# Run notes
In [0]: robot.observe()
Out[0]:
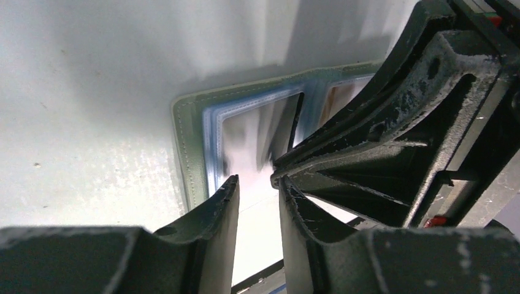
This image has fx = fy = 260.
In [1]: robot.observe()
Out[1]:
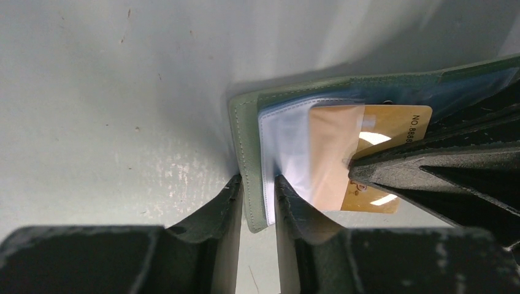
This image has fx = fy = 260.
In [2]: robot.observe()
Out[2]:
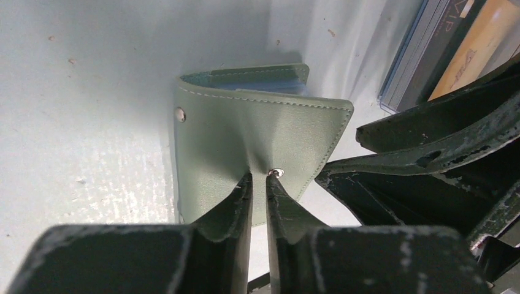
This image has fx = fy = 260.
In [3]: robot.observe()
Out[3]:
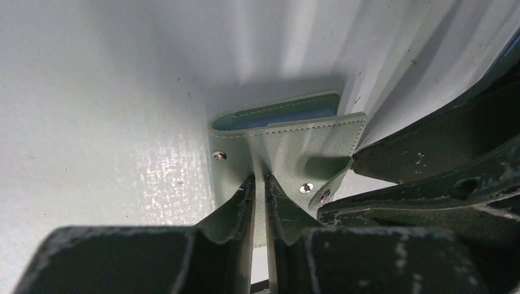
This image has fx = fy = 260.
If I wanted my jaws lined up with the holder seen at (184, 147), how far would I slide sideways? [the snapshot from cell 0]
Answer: I'd say 1.5 inches to the left.
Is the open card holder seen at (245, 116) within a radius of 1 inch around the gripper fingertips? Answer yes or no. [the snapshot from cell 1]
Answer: no
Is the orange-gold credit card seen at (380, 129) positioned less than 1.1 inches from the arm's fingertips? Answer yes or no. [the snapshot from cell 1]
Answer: no
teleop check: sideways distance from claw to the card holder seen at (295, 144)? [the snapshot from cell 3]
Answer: Estimate: 0.7 inches to the right.
